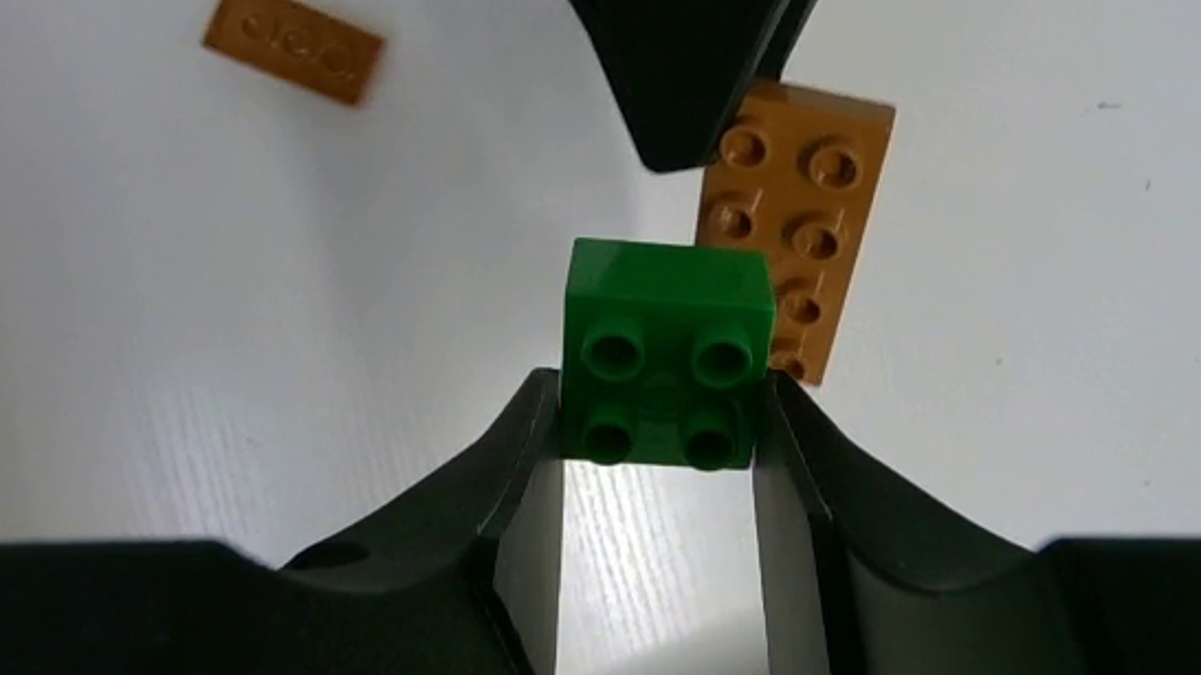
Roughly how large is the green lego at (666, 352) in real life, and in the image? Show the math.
Actual size ≈ 3.4 cm
Opposite edges: (658, 462), (674, 248)
Apparent size = √((674 − 658)² + (462 − 248)²) = 215 px
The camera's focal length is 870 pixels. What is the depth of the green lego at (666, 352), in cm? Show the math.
Depth = focal length × actual size / apparent size = 870 × 3.4 / 215 = 13.8 cm
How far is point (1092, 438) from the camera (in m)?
0.42
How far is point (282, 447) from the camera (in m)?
0.35
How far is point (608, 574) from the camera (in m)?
0.38
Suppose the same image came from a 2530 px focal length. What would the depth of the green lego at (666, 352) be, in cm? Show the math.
Depth = focal length × actual size / apparent size = 2530 × 3.4 / 215 = 40.0 cm
